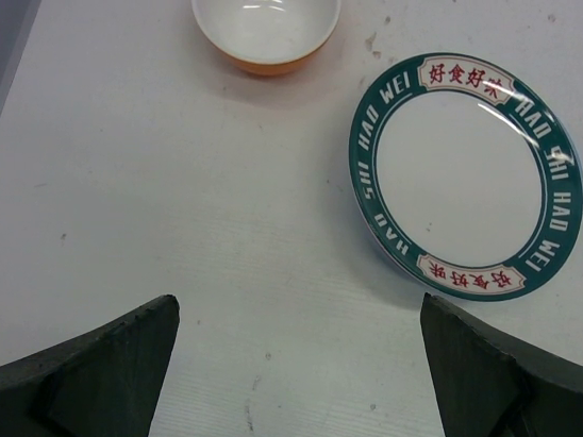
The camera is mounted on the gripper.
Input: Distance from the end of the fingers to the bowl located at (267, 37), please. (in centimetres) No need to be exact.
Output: Close to 31 centimetres.
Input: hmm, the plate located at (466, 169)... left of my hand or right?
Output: For the plate located at (466, 169), it's right.
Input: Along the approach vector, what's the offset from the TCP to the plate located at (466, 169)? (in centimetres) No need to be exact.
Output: 21 centimetres or so.
